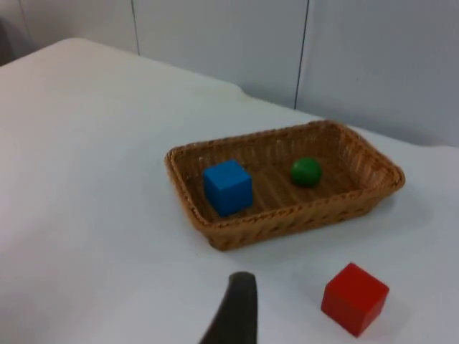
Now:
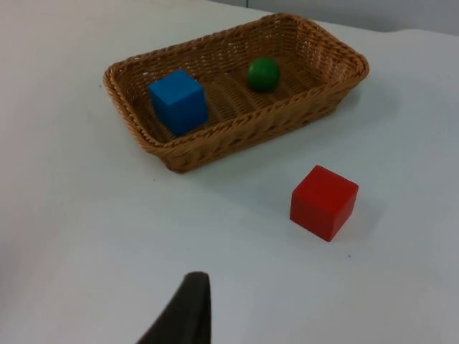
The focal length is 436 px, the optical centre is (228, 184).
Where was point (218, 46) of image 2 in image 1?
[267, 142]
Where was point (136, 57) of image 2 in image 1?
[195, 144]
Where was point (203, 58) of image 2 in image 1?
[253, 150]
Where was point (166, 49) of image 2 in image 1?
[221, 139]
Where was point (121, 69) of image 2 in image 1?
[181, 152]
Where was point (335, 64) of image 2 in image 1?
[373, 171]
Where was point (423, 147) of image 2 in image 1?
[453, 258]
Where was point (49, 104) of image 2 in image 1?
[111, 175]
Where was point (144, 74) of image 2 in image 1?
[200, 158]
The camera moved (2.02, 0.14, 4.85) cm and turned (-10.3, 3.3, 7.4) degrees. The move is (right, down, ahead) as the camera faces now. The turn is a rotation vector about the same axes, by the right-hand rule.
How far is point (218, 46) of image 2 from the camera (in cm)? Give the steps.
In image 1: (267, 142)
Lens distortion: small
With the camera's turn undone = (267, 142) rotated by (10.3, -3.3, -7.4) degrees = (232, 58)
Disparity in x = 232 − 218 = 14 px
Pixels from centre = 232 − 228 = 4 px
Depth = (focal length × move right − pixels from centre × move ahead) ÷ disparity = (436 × 2.02 − 4 × 4.85) ÷ 14 = (880.72 − 19.4) ÷ 14 = 861.32 ÷ 14 = 61.5 cm
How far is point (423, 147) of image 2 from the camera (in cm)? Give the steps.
In image 1: (453, 258)
Lens distortion: small
With the camera's turn undone = (453, 258) rotated by (10.3, -3.3, -7.4) degrees = (423, 151)
Disparity in y = 151 − 147 = 4 px, too small to triangulate
Depth ≈ 53.5 cm
